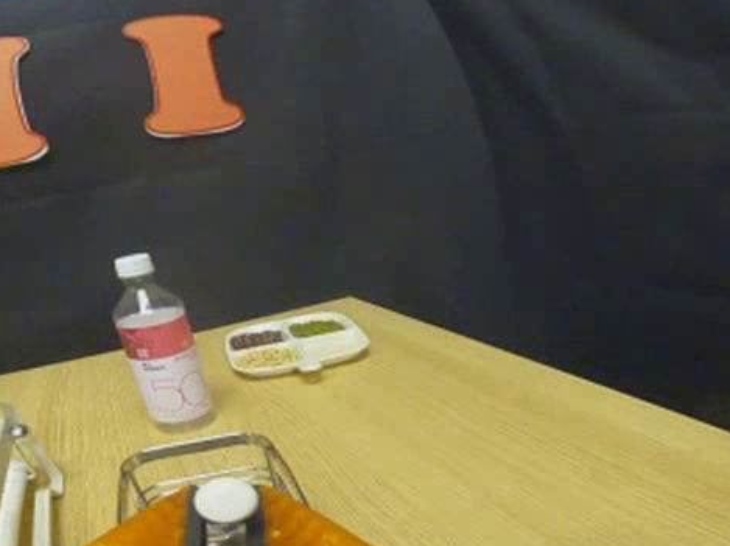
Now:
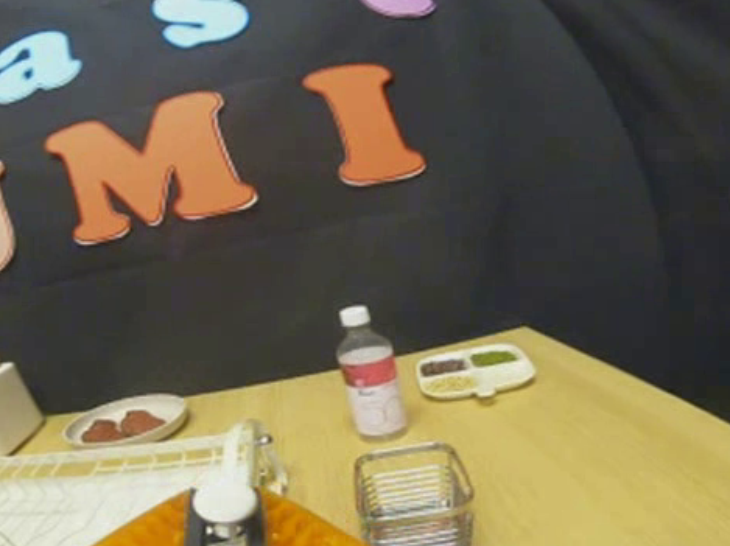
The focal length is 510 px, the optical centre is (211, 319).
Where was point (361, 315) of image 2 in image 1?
[141, 264]
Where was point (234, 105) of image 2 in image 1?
[40, 50]
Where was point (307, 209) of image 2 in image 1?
[104, 163]
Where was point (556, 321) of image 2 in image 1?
[381, 289]
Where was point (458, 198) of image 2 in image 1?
[277, 155]
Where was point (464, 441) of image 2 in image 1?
[288, 425]
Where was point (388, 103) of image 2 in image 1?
[212, 54]
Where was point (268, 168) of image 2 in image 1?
[64, 117]
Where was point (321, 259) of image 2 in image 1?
[115, 219]
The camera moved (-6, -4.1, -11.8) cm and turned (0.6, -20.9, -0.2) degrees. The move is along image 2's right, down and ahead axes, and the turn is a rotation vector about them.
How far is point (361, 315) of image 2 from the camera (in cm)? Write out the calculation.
Match in image 1: (141, 264)
Lens distortion: too large to triangulate
Depth by eye ≈ 53.2 cm
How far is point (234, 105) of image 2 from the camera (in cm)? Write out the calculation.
Match in image 1: (40, 50)
Lens distortion: too large to triangulate
Depth by eye ≈ 81.2 cm
